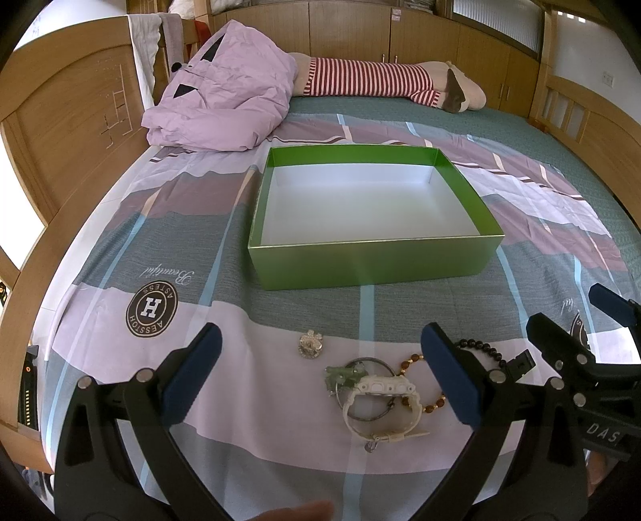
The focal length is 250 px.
The camera sees the crumpled lilac duvet at <224, 108> at a depth of 50cm.
Between the surface at <265, 406> and the surface at <250, 114>, the more distant from the lens is the surface at <250, 114>.
Along the camera's viewing axis, the surface at <490, 280> is 27cm out.
The surface at <156, 165> has a depth from the camera of 50cm.
In this photo, of the surface at <375, 324> and the surface at <440, 432>, the one closer to the camera is the surface at <440, 432>.
In this image, the depth of the surface at <417, 443> is roughly 16cm.
